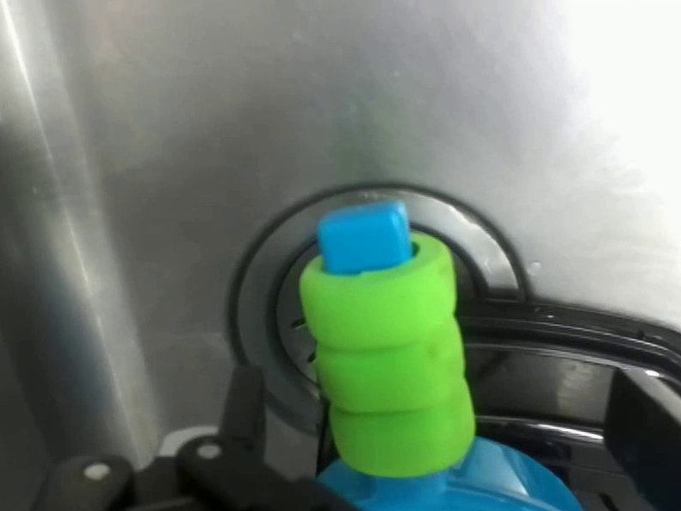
If you widened the canvas to add room next to the bright green ribbed grip on the side away from the round drain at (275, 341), which edge would you extend, left or right? Answer in JSON.
Answer:
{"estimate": "right"}
If the camera may only move in a straight line, which of the bright green ribbed grip or the round drain is the longer trip to bump? Answer in JSON.
Answer:
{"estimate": "the round drain"}
A hand sweeping in sideways from the right side of the frame would come level with which one first, the bright green ribbed grip or the round drain? Answer in JSON.
Answer:
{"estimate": "the bright green ribbed grip"}
